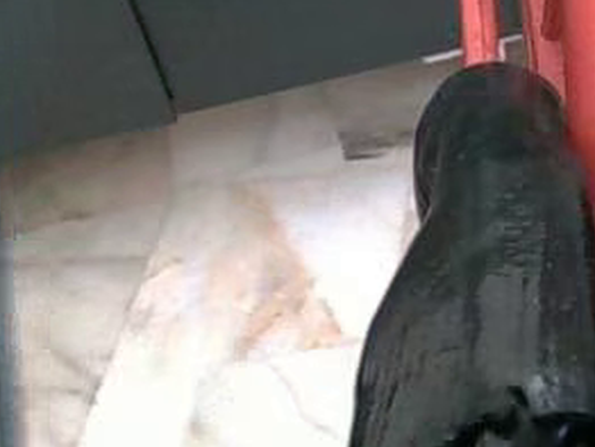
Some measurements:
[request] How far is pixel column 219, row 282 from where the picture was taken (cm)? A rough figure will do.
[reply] Around 114cm.
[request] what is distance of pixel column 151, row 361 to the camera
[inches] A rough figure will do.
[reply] Around 43in.
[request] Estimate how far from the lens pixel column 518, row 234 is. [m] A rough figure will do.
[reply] Around 0.06m.
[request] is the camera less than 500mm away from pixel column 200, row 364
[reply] No.
